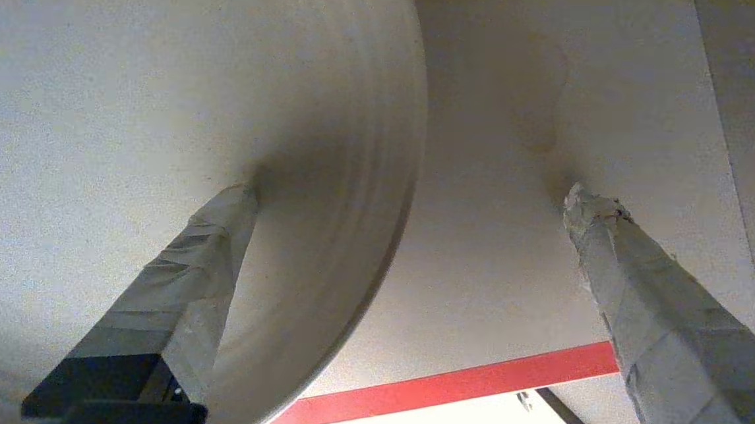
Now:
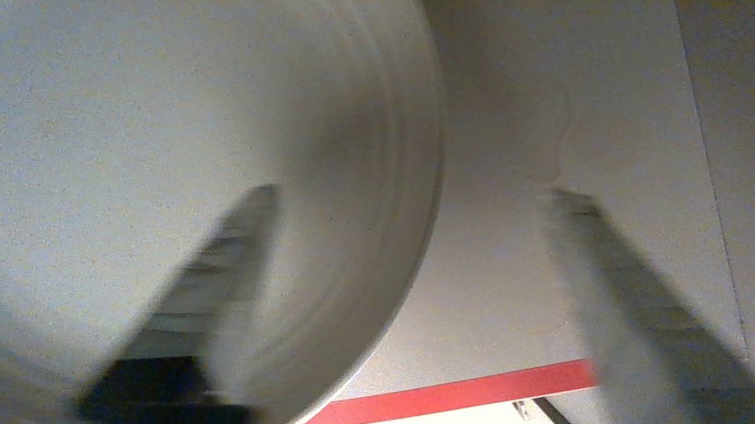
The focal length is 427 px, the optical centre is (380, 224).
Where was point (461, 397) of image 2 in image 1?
[455, 390]
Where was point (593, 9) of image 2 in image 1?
out of view
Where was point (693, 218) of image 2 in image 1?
[707, 186]
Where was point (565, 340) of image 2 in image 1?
[567, 325]
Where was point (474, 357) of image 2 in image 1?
[467, 345]
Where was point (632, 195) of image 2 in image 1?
[638, 163]
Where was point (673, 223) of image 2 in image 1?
[685, 192]
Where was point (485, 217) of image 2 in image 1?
[476, 192]
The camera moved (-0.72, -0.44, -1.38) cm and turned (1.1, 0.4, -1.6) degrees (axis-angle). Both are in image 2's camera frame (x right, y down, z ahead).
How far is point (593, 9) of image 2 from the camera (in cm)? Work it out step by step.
In image 1: out of view, so can't triangulate
Depth ≈ 15.7 cm
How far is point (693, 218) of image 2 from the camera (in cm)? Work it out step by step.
In image 1: (707, 186)
Lens distortion: small
With the camera's turn undone = (707, 186) rotated by (-1.1, -0.4, 1.6) degrees = (703, 203)
Disparity in y = 203 − 218 = -15 px
Pixels from centre = 203 − 224 = -21 px
Depth = (focal length × move down − pixels from centre × move ahead) ÷ disparity = (427 × (-0.44) − (-21) × (-1.38)) ÷ (-15) = (-187.88 − 28.98) ÷ (-15) = -216.86 ÷ (-15) = 14.5 cm
